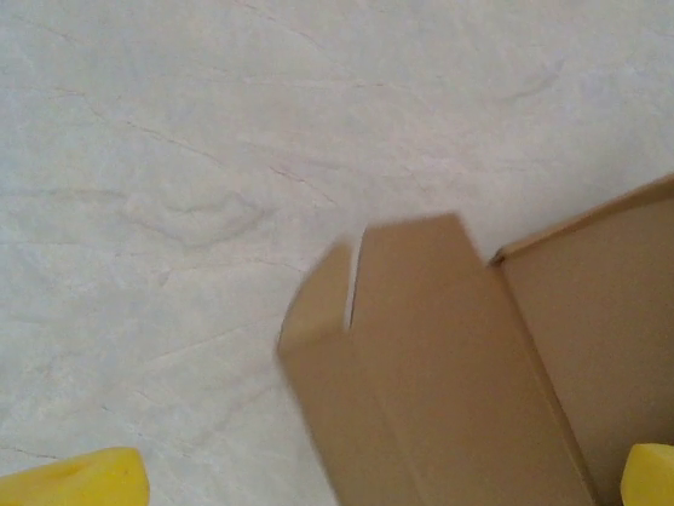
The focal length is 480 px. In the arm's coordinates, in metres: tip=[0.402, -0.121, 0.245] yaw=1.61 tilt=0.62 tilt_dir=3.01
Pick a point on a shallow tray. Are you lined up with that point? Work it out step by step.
Shallow tray: pixel (629, 351)
Where the gripper would land if lowered straight down: (341, 398)
Offset right in the picture ≈ 0.199 m
Offset up in the picture ≈ 0.028 m
Picture right, in the arm's axes = (cos(yaw), sin(yaw)) = (cos(1.61), sin(1.61)) = (-0.039, 0.999)
Picture up, in the arm's axes = (-sin(yaw), cos(yaw)) = (-0.999, -0.039)
Move = offset right × picture right + offset up × picture up = 0.199 × (-0.039, 0.999) + 0.028 × (-0.999, -0.039) = (-0.036, 0.198) m
Target = tip + move = (0.402, -0.121) + (-0.036, 0.198) = (0.366, 0.077) m
Length of the move = √((-0.036)² + 0.198²) = 0.201 m
Lined up (within 0.02 m)? 0.201 ≥ 0.02, so no
